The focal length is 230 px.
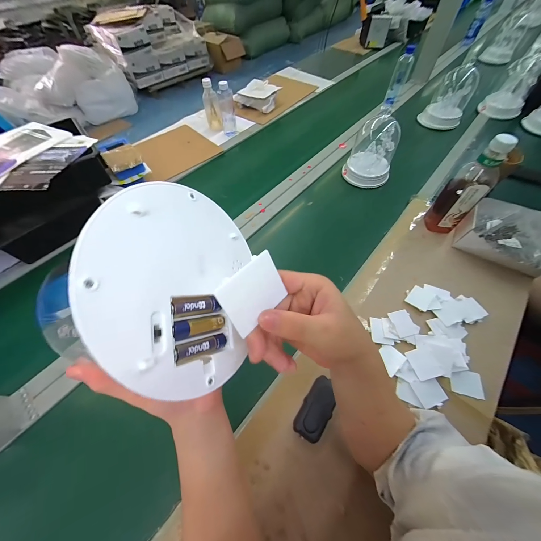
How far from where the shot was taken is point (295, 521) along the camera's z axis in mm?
348

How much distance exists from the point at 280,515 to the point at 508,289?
0.669 m

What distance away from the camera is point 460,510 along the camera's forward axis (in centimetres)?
18.6

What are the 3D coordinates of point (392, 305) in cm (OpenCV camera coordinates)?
(27.9, 7.9, 52.5)

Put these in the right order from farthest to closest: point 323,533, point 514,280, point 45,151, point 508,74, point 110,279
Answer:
1. point 508,74
2. point 45,151
3. point 514,280
4. point 323,533
5. point 110,279

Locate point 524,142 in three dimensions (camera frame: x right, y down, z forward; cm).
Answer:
(111.3, -56.1, 100.3)

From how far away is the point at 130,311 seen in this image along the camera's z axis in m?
0.131

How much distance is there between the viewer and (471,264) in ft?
1.932

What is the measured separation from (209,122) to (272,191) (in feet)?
1.709

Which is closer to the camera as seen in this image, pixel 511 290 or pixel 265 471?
pixel 265 471

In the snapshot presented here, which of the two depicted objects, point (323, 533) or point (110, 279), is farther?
point (323, 533)

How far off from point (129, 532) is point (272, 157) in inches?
46.63

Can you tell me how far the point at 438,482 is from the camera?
0.212m

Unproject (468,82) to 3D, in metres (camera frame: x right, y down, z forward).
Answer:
(0.785, -0.747, 0.908)

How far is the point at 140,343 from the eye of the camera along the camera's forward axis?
0.432 ft

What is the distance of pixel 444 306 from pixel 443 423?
0.276 metres

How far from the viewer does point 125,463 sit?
0.599m

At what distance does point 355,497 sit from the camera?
0.349 m

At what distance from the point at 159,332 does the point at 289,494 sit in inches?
15.82

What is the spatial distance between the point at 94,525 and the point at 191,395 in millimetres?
724

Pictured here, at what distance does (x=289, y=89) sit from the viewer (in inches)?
47.29

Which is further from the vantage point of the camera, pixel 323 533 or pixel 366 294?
pixel 366 294

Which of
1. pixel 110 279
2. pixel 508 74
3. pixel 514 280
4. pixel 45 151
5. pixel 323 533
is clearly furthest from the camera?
pixel 508 74
